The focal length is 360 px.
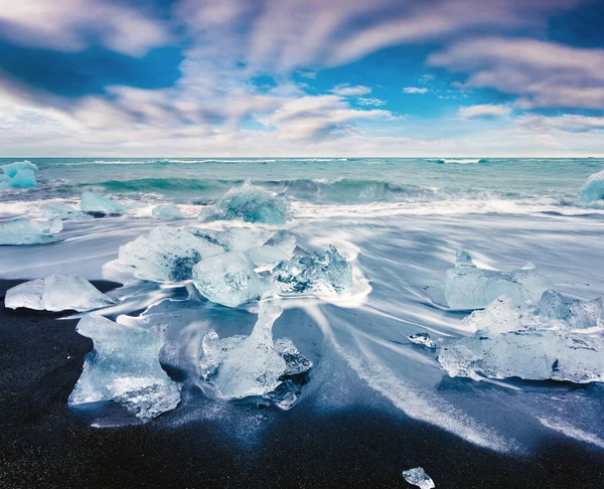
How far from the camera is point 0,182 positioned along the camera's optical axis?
487 inches

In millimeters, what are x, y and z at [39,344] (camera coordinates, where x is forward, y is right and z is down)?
(2232, -1642, 627)

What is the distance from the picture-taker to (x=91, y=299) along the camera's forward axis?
9.21 ft

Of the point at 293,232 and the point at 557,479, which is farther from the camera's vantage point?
the point at 293,232

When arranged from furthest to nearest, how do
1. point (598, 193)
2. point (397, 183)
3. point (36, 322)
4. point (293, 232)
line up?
point (397, 183) → point (598, 193) → point (293, 232) → point (36, 322)

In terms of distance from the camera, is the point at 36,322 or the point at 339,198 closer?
the point at 36,322

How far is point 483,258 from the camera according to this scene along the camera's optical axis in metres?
4.91

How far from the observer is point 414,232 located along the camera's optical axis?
20.9 ft

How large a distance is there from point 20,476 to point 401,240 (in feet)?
17.1

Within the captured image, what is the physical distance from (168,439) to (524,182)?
63.1 ft

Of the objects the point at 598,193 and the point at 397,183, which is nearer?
the point at 598,193

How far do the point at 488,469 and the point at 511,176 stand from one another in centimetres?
2274

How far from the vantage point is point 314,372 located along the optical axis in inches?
81.0

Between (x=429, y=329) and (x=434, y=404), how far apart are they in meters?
0.92

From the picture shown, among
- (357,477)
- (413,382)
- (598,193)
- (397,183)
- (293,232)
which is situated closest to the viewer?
(357,477)

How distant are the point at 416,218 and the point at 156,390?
7145 mm

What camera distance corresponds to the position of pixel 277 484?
1344 mm

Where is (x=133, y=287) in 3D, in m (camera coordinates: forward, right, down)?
(3.32, -1.57, 0.40)

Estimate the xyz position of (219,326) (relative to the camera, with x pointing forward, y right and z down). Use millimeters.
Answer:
(2621, -603, 603)

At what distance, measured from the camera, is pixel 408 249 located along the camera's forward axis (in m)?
5.20

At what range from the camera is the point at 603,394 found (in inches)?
74.6

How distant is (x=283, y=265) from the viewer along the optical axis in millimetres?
3352

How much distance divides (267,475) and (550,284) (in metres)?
2.71
